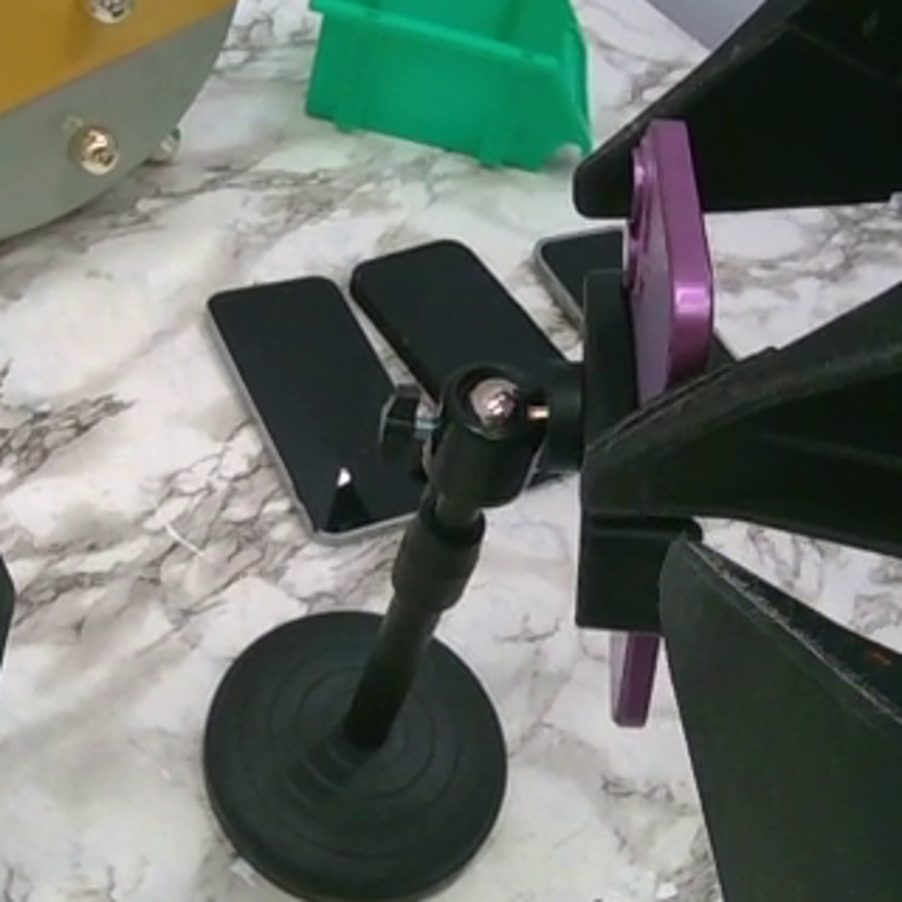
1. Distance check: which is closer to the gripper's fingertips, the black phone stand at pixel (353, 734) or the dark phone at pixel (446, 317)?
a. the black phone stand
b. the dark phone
a
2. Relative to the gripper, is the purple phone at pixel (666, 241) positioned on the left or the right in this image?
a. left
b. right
b
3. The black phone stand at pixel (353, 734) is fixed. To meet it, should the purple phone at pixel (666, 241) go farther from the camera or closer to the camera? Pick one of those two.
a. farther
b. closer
a
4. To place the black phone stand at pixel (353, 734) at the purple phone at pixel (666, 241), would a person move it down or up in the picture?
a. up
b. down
a
